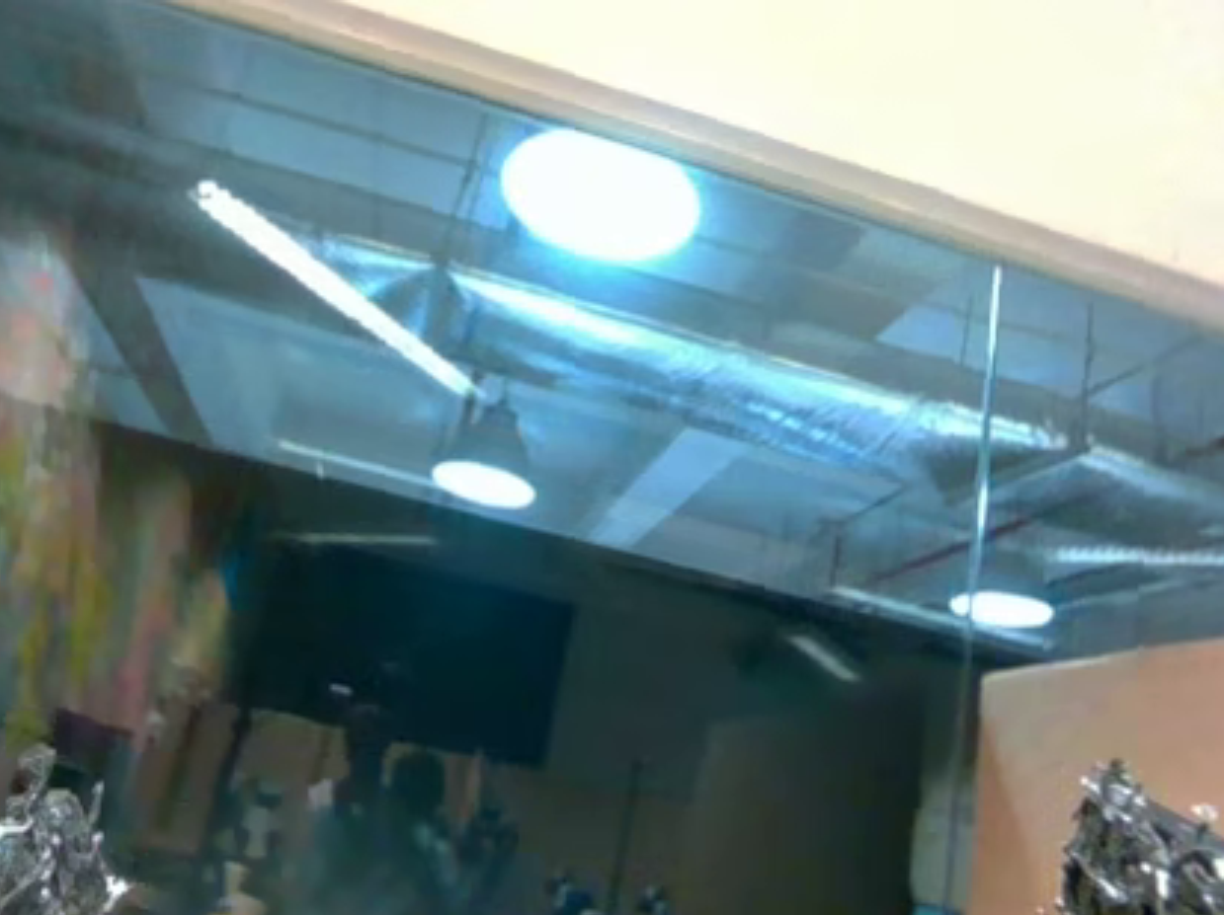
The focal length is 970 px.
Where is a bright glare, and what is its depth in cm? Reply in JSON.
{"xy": [606, 196], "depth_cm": 111.9}
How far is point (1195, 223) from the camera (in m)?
0.95
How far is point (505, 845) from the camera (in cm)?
96.6
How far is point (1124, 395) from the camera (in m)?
1.35
